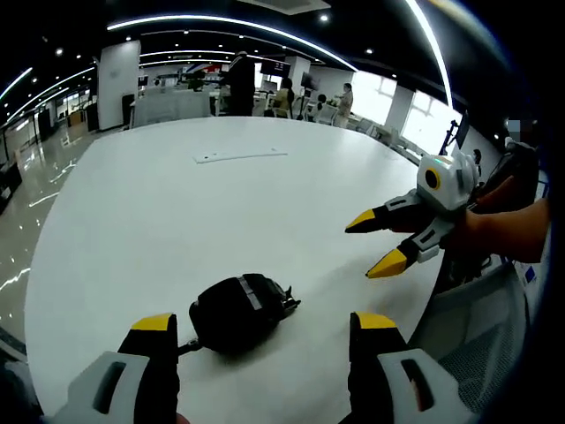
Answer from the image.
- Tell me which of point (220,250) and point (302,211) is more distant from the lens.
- Point (302,211).
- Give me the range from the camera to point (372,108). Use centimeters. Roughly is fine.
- Approximately 420 centimeters.
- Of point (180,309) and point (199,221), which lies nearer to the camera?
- Point (180,309).
